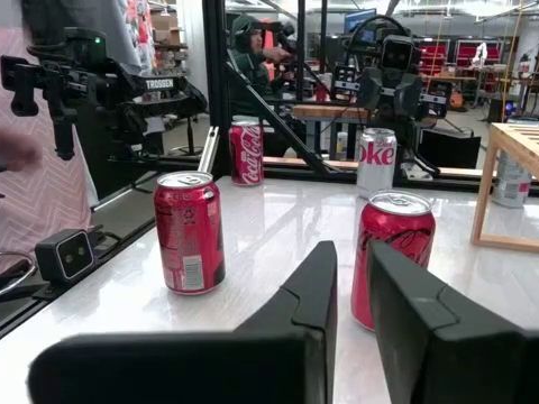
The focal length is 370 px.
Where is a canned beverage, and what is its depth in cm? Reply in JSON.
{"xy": [377, 140], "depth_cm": 62.7}
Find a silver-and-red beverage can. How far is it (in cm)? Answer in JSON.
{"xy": [189, 217], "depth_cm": 35.5}
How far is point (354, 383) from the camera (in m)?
0.293
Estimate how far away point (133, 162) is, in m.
0.856
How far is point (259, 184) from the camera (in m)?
0.758
